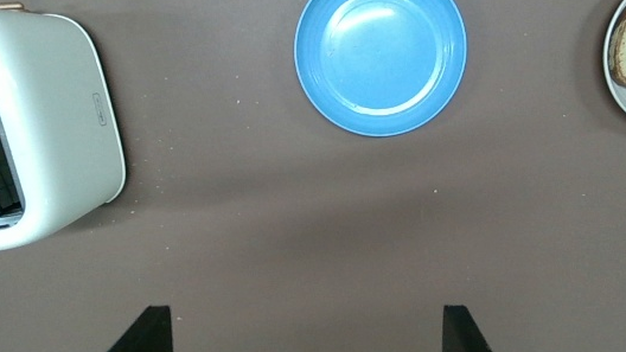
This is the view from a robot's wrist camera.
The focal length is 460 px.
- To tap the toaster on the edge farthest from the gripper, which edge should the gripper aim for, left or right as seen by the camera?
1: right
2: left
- 2
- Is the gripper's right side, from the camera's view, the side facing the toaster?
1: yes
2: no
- 2
